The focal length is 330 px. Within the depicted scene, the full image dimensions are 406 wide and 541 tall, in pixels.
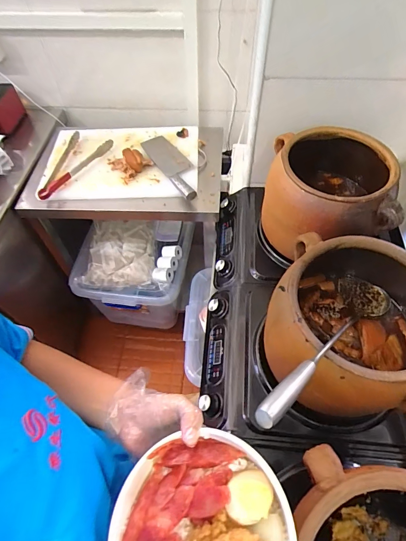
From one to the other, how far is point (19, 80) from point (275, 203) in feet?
3.20

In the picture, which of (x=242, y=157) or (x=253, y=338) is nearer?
(x=253, y=338)

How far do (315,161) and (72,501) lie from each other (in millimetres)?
804

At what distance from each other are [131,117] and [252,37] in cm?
48.8

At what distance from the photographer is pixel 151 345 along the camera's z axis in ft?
4.91

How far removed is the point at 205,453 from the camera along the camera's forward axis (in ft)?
1.06

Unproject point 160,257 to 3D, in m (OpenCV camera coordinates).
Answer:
(-0.151, -0.046, 1.165)

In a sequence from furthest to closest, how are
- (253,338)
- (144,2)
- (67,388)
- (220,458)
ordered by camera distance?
1. (144,2)
2. (253,338)
3. (67,388)
4. (220,458)

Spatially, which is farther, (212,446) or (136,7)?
(136,7)

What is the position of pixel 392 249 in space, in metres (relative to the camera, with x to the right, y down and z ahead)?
(0.303, -0.033, 0.526)

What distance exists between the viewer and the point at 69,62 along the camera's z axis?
102.3cm

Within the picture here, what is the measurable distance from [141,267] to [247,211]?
1.388 ft

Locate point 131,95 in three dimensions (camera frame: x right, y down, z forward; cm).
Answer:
(-24.2, -59.5, 111.7)

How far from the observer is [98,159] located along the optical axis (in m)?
1.01

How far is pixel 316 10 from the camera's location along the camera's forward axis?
0.62 meters

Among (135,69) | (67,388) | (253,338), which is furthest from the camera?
(135,69)

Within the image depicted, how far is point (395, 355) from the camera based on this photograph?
55.7cm

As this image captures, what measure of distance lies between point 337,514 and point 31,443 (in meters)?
0.50

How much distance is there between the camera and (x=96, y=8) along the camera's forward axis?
0.88 metres

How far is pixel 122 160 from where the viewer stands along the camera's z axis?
98.8 cm

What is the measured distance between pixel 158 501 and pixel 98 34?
109.6cm

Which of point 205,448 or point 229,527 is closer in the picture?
point 229,527

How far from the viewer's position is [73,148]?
104.1 centimetres
